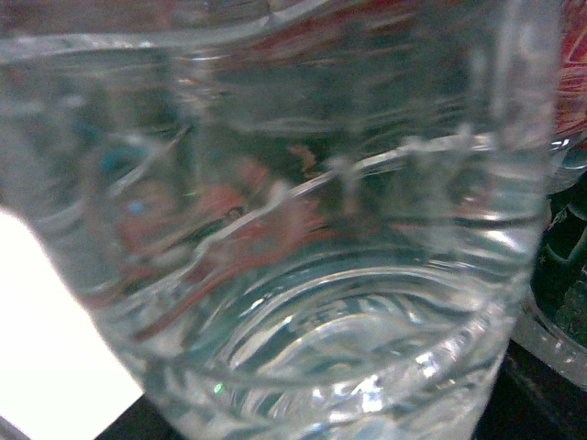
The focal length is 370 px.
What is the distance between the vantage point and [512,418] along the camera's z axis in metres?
0.07

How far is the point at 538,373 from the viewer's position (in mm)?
69

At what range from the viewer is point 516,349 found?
0.251 feet

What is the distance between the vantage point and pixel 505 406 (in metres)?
0.07

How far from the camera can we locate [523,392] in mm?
66

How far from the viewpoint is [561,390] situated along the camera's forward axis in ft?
0.21

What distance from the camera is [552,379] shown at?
0.07m
